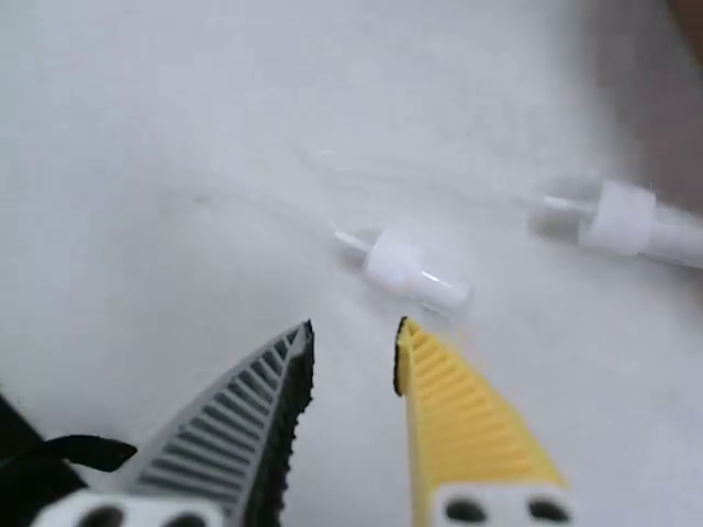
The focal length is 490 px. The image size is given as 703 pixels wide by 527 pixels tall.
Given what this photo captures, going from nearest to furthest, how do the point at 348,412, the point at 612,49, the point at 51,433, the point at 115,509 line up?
1. the point at 115,509
2. the point at 612,49
3. the point at 348,412
4. the point at 51,433

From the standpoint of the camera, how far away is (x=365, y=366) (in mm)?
219

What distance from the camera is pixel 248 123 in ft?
0.746

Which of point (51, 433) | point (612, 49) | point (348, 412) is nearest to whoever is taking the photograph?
point (612, 49)

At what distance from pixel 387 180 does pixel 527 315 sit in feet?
0.260

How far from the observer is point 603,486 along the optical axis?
0.193m

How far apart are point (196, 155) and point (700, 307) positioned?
0.219 metres

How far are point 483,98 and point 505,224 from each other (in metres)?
0.050

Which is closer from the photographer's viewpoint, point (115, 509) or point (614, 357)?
point (115, 509)

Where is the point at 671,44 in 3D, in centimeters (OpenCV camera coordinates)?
(11.3, -7.8, 17.4)

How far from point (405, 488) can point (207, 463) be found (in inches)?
6.03

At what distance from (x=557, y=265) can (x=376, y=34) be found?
0.119 meters

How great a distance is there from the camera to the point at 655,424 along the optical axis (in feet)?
0.609

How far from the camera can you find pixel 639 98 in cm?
17.9

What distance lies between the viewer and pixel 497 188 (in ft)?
0.644

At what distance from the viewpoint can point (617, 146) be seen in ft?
0.600

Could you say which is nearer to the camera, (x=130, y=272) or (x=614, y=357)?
(x=614, y=357)

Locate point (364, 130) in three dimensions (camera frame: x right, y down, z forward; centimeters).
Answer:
(0.5, -5.7, 21.1)

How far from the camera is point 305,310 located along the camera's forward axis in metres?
0.226

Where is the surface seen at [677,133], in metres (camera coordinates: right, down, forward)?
(0.116, -0.047, 0.177)

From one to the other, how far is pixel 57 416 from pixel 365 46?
0.255 meters

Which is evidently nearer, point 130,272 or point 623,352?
point 623,352

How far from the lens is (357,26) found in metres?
0.208
